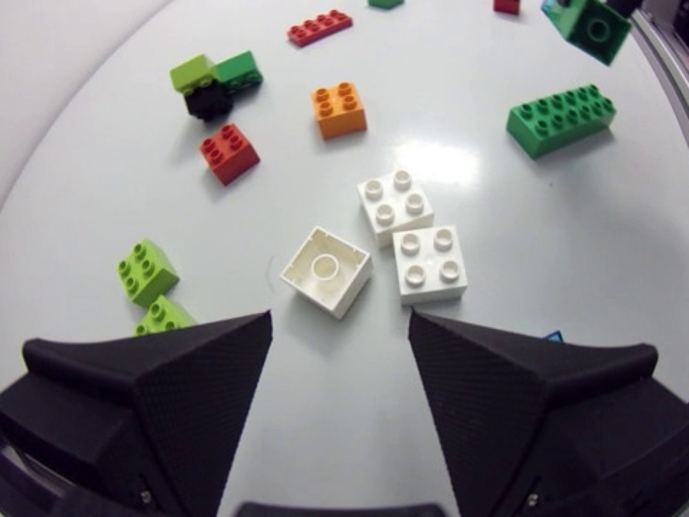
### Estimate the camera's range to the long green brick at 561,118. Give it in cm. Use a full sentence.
Along the camera's viewing axis, the long green brick at 561,118 is 16.1 cm out.

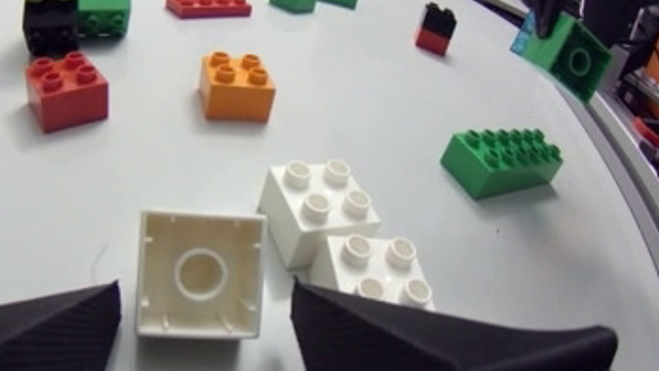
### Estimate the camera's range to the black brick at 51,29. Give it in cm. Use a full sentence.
Along the camera's viewing axis, the black brick at 51,29 is 18.0 cm out.

